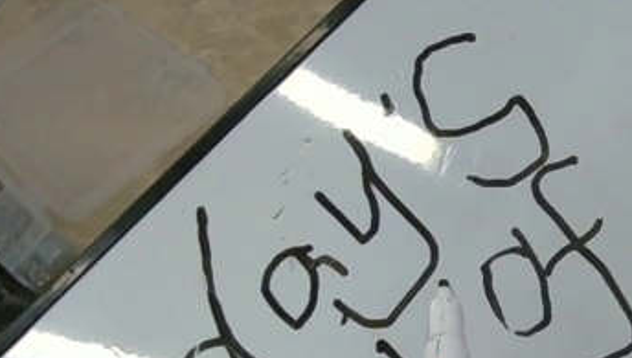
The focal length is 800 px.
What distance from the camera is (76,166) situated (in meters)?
0.60

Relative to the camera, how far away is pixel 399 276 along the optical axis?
0.27m

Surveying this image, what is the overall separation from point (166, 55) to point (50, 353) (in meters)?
0.38

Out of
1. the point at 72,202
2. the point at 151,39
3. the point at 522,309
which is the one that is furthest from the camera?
the point at 151,39

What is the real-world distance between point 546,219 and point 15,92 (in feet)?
1.68

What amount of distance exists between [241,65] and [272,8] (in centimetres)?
5.2

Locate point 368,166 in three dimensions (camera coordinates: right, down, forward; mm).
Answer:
(19, -4, 276)

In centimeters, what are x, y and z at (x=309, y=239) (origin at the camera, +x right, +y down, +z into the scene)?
(-0.1, 2.1, 27.3)

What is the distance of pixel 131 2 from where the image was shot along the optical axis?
67.8 cm

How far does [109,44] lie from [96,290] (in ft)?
1.36

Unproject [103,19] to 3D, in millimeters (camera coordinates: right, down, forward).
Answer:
(-160, -122, 679)

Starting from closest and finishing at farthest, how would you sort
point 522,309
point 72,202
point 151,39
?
point 522,309
point 72,202
point 151,39

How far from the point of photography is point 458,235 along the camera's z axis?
270mm

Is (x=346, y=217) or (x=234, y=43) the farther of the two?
(x=234, y=43)

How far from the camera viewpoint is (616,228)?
267 millimetres

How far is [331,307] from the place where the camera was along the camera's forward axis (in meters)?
0.27

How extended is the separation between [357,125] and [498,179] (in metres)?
0.05

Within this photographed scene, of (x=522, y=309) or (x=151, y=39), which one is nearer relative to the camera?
(x=522, y=309)

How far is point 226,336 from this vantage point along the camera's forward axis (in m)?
0.27

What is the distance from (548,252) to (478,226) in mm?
26

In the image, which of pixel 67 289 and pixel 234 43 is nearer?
pixel 67 289

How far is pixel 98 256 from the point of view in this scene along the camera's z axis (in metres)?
0.28

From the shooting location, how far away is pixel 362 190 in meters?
0.28
